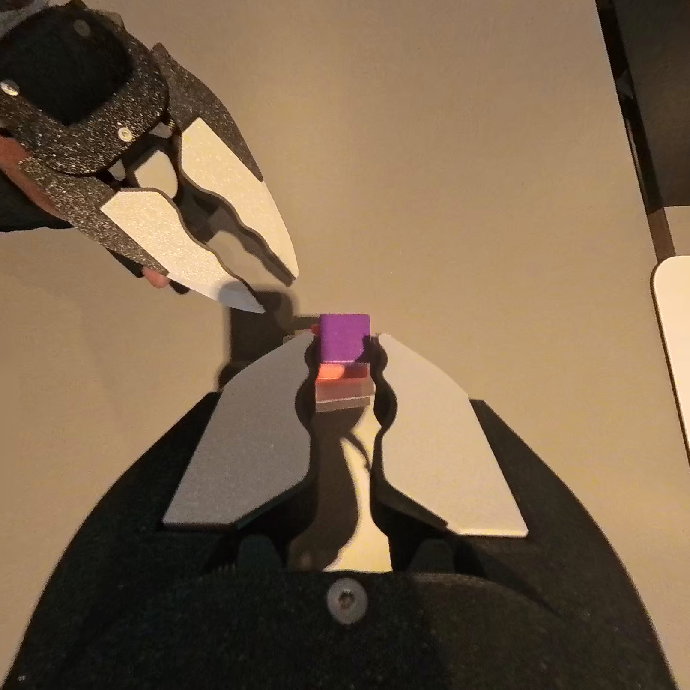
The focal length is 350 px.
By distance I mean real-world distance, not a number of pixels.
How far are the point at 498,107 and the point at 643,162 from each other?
153 mm

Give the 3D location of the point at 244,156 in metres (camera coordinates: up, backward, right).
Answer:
(0.101, -0.191, -0.054)

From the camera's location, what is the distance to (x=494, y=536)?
59 millimetres

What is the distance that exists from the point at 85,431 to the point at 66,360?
0.178 feet

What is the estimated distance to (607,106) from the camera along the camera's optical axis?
34.4 cm

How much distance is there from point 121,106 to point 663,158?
1.474 ft

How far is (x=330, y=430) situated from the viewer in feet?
0.853

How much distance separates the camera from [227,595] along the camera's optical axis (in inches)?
1.86

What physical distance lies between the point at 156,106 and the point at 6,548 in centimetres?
28.9

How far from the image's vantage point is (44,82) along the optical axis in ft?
0.505

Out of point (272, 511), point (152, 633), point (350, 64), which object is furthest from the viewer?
point (350, 64)

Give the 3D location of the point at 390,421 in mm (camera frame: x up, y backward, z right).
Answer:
(-20, -85, 11)

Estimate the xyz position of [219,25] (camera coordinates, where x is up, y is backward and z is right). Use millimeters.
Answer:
(276, -314, -109)

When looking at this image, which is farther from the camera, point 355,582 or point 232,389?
point 232,389

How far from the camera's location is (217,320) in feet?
0.875

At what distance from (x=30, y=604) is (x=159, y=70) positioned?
1.071 feet

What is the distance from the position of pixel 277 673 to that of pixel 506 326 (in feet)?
0.966

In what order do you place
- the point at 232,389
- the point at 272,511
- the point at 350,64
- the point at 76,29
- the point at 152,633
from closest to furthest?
1. the point at 152,633
2. the point at 272,511
3. the point at 232,389
4. the point at 76,29
5. the point at 350,64

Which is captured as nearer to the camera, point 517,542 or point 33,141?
point 517,542

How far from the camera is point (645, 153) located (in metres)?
0.344

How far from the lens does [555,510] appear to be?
63 millimetres

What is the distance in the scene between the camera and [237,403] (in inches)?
3.48

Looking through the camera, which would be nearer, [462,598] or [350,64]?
[462,598]
